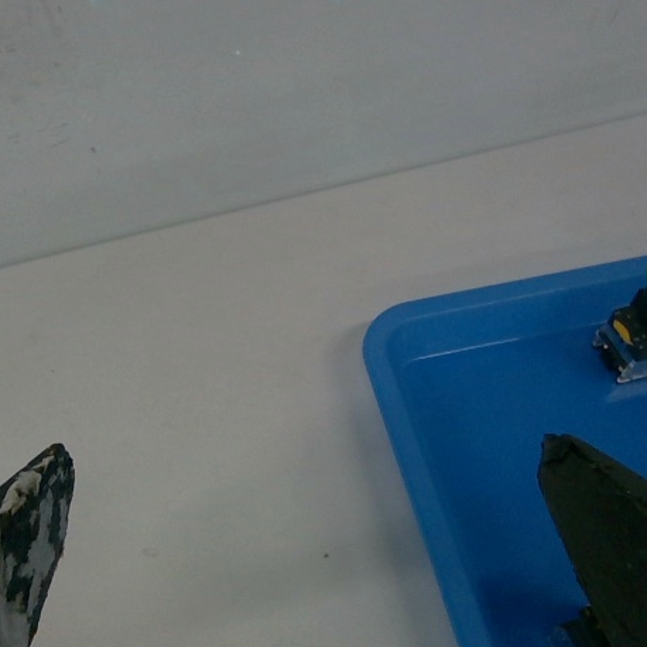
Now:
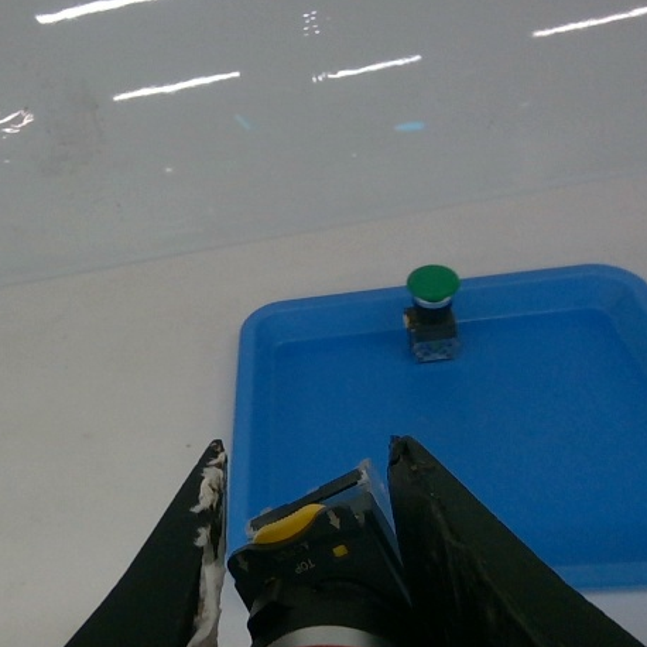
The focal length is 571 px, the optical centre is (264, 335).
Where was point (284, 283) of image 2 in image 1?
[368, 259]
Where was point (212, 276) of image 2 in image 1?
[254, 252]
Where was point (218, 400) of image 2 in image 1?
[346, 466]
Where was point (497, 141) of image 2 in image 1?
[614, 44]
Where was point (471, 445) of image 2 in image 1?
out of view
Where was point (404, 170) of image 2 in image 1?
[495, 86]
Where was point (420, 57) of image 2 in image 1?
out of view
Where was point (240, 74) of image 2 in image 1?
out of view
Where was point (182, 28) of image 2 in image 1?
out of view
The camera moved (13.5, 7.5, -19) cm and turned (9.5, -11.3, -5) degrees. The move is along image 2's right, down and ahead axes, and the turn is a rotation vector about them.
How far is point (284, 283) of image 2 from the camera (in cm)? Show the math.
Match in image 1: (368, 259)
Lens distortion: small
With the camera's turn undone = (368, 259) rotated by (-9.5, 11.3, 5) degrees = (492, 368)
Shift in x = 492 − 284 = 208 px
Pixels from centre = 492 − 264 = 228 px
Depth = (focal length × move right − pixels from centre × move ahead) ÷ shift = (571 × 13.5 − 228 × (-19)) ÷ 208 = (7708.5 − (-4332)) ÷ 208 = 12040.5 ÷ 208 = 57.9 cm
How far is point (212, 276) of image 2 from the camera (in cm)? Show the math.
Match in image 1: (254, 252)
Lens distortion: small
With the camera's turn undone = (254, 252) rotated by (-9.5, 11.3, 5) degrees = (371, 351)
Shift in x = 371 − 212 = 159 px
Pixels from centre = 371 − 264 = 107 px
Depth = (focal length × move right − pixels from centre × move ahead) ÷ shift = (571 × 13.5 − 107 × (-19)) ÷ 159 = (7708.5 − (-2033)) ÷ 159 = 9741.5 ÷ 159 = 61.3 cm
